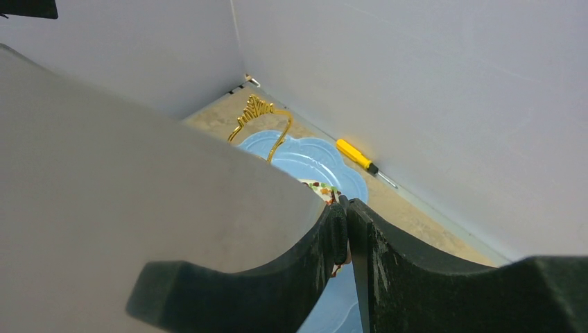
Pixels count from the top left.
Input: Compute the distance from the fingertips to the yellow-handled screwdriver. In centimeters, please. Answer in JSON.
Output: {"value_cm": 42.2}
